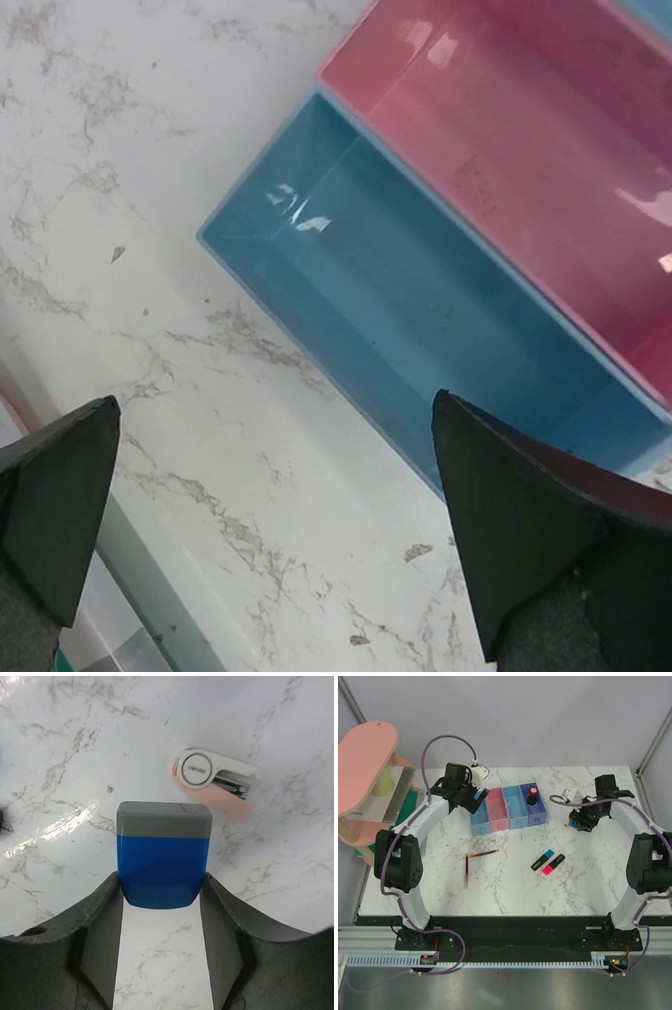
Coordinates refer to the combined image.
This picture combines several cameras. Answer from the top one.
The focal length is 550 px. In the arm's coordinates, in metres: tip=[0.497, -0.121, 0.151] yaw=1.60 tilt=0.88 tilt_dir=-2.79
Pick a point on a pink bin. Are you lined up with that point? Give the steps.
Pink bin: at (552, 182)
Where the gripper would land if lowered straight down: (339, 375)
Error right in the picture ≈ 0.079 m
Error up in the picture ≈ 0.080 m
Picture right, in the arm's axes = (cos(yaw), sin(yaw)) = (cos(1.60), sin(1.60)) = (-0.029, 1.000)
Picture up, in the arm's axes = (-sin(yaw), cos(yaw)) = (-1.000, -0.029)
Move = error right × picture right + error up × picture up = 0.079 × (-0.029, 1.000) + 0.080 × (-1.000, -0.029) = (-0.082, 0.077) m
New position = tip + move = (0.497, -0.121) + (-0.082, 0.077) = (0.415, -0.044) m
Distance to move = √((-0.082)² + 0.077²) = 0.112 m
Lined up (within 0.02 m)? 0.112 ≥ 0.02, so no
